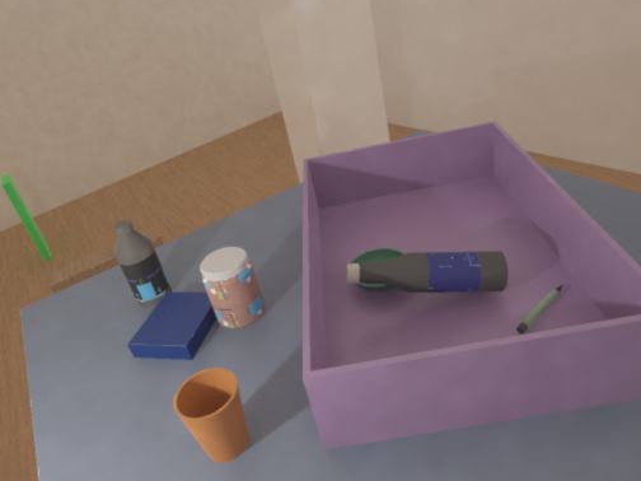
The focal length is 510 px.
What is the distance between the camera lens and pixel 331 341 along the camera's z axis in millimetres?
764

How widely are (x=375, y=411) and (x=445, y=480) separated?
99 millimetres

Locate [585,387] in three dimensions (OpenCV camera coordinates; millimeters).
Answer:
(295, 163, 575)

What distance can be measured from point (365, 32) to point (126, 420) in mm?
2096

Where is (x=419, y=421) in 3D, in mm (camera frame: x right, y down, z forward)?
(113, 207, 597)

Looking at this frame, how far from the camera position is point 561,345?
21.30 inches

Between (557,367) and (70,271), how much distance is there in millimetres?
2081

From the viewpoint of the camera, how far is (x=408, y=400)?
578mm

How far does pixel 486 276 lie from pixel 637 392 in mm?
231

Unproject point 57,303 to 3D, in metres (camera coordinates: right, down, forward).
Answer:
(-0.511, 0.122, 1.013)

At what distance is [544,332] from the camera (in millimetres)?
539

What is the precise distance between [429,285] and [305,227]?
8.49 inches

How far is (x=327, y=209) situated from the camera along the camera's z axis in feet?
3.633

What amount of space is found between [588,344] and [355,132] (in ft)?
6.893

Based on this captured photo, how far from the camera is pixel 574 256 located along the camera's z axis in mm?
755

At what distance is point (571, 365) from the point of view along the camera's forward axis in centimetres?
55.7

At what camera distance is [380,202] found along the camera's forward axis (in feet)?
3.554

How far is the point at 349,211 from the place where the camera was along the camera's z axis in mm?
1079
